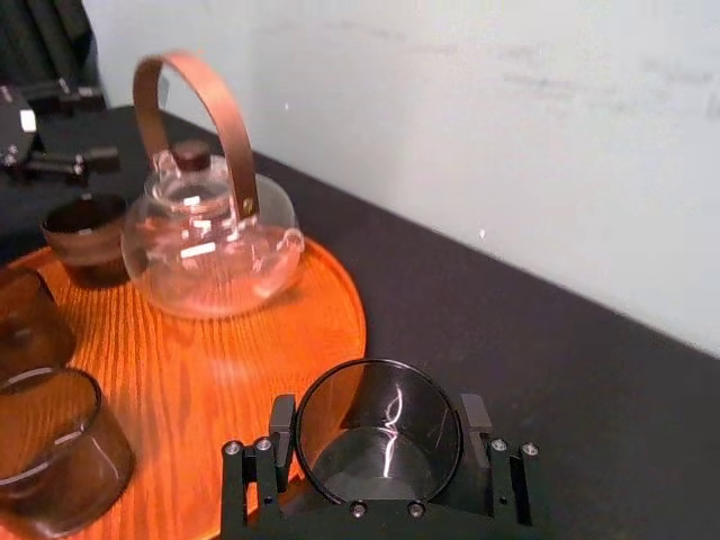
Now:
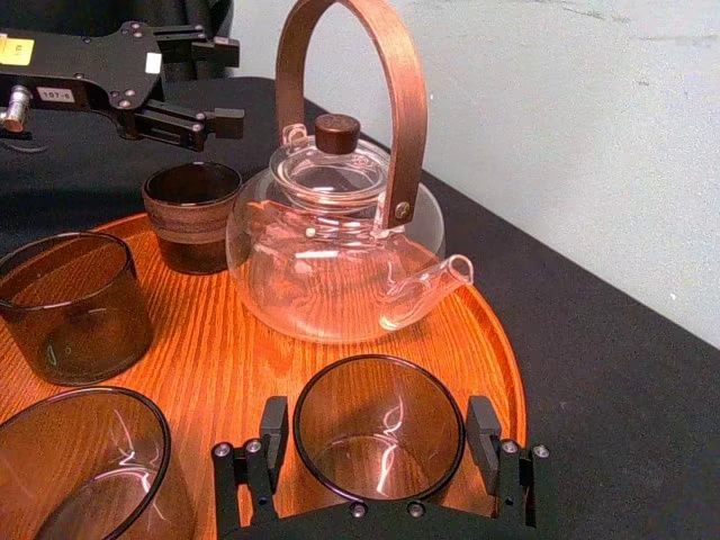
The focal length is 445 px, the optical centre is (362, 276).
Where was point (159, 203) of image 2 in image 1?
[59, 235]
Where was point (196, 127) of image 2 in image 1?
[78, 170]
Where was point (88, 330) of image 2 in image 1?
[20, 348]
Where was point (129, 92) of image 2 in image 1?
[12, 148]
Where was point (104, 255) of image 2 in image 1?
[19, 286]
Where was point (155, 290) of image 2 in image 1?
[71, 307]
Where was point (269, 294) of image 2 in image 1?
[169, 290]
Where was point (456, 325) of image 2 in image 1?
[321, 285]
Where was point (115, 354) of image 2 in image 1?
[47, 360]
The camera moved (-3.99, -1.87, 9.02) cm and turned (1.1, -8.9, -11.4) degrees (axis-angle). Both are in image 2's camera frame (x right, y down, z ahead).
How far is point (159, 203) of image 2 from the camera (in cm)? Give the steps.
In image 1: (59, 235)
Lens distortion: small
With the camera's turn undone = (59, 235) rotated by (-1.1, 8.9, 11.4) degrees = (163, 199)
Parallax in x = 163 − 159 = 4 px, too small to triangulate
Depth ≈ 28.7 cm
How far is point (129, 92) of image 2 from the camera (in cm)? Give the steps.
In image 1: (12, 148)
Lens distortion: small
With the camera's turn undone = (12, 148) rotated by (-1.1, 8.9, 11.4) degrees = (141, 115)
Parallax in y = 115 − 92 = 23 px
Pixels from centre = 115 − 276 = -161 px
Depth = (focal length × move down − pixels from centre × move ahead) / parallax = (445 × (-1.87) − (-161) × 9.02) / 23 = (-832.15 − (-1452.22)) / 23 = 620.07 / 23 = 27.0 cm
